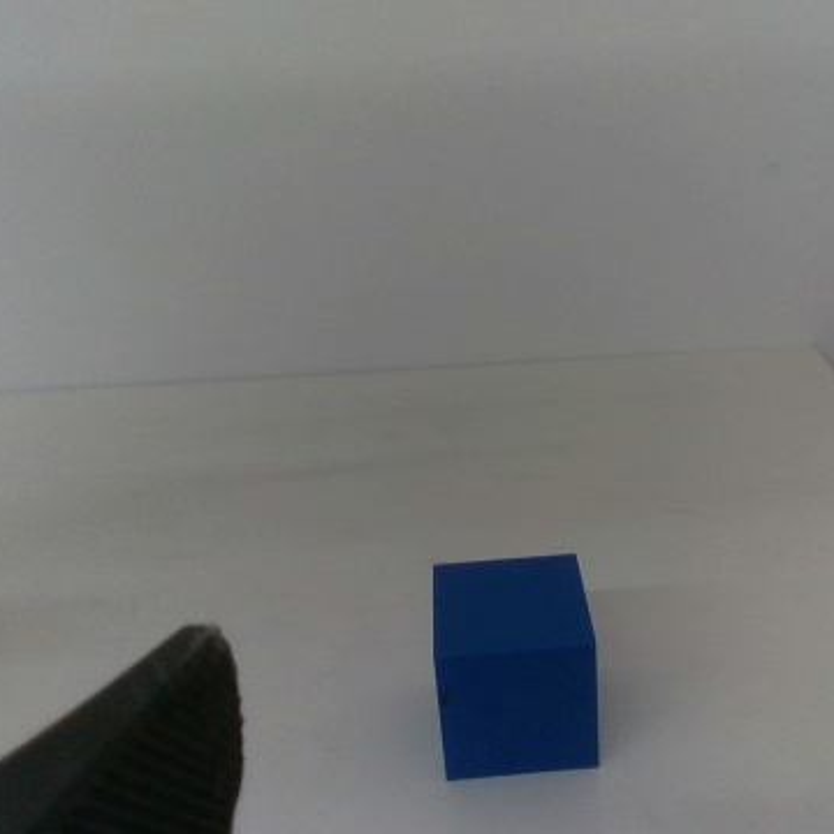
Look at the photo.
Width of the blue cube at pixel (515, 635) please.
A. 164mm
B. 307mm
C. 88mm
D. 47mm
D
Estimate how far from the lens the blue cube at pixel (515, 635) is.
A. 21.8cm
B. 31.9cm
B
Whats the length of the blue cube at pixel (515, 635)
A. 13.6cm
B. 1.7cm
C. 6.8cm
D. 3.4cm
C
